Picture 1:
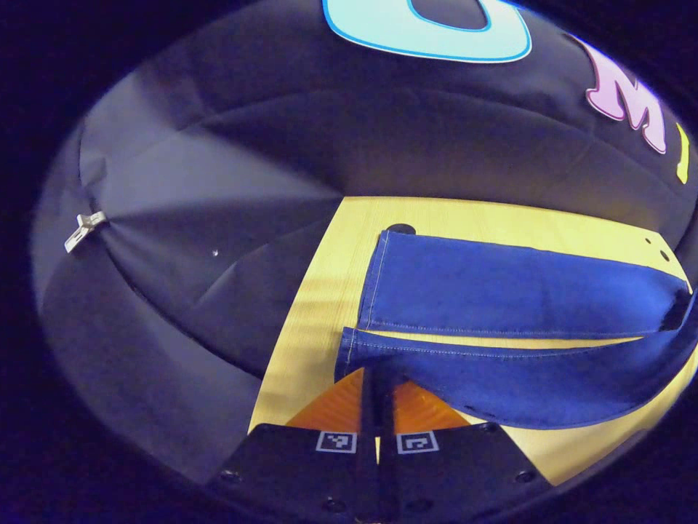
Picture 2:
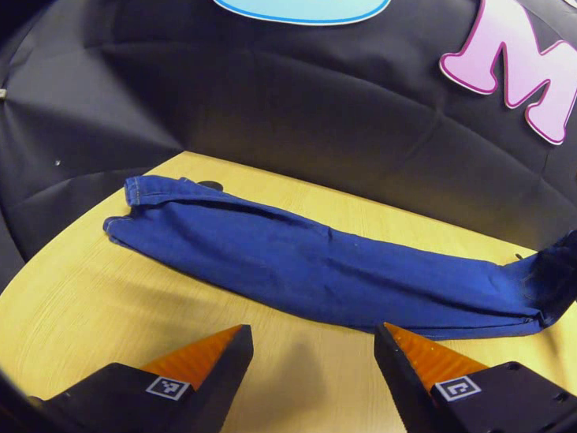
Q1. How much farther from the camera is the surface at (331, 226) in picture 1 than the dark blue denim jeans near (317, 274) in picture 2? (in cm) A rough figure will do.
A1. 14

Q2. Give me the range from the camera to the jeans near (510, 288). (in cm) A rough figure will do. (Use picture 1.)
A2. 28

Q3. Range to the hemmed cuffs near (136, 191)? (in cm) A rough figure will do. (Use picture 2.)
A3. 29

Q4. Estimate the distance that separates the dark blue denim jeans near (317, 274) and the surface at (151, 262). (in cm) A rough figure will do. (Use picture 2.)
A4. 22

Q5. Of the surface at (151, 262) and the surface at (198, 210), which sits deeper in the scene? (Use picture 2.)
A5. surface at (198, 210)

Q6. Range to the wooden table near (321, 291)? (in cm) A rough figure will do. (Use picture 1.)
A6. 34

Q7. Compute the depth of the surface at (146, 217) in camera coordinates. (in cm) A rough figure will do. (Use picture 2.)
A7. 33

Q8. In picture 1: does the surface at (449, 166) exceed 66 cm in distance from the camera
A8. no

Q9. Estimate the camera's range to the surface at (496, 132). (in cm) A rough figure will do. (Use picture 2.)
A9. 32

